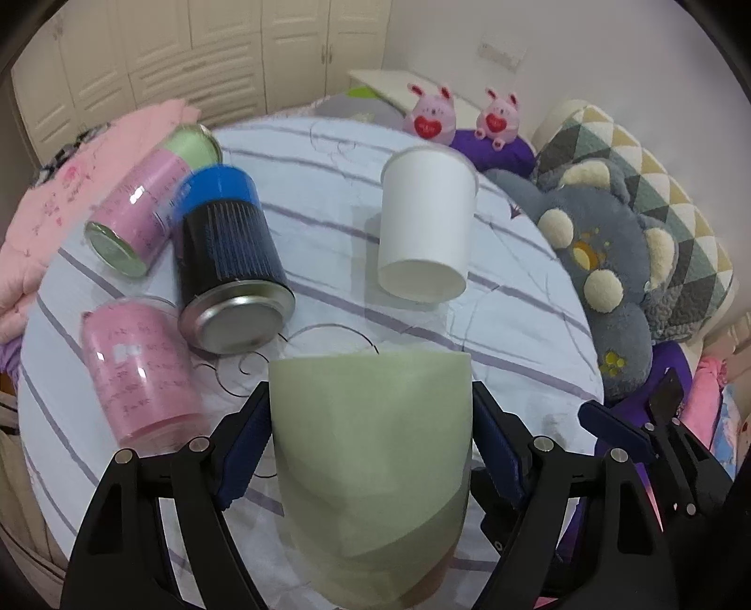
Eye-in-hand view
Of the blue-black can at pixel (226,254) and the pale green cup at pixel (376,451), the one in front from the camera's view is the pale green cup.
Measured point to point, the pale green cup at pixel (376,451) and the grey plush toy at pixel (606,263) are 649 millimetres apart.
The distance between the lens and the pink-green can at pixel (146,207) is 151 millimetres.
The grey plush toy sits 460 millimetres from the camera.
The real-world width of the white paper cup at pixel (425,225) is close to 56 millimetres.
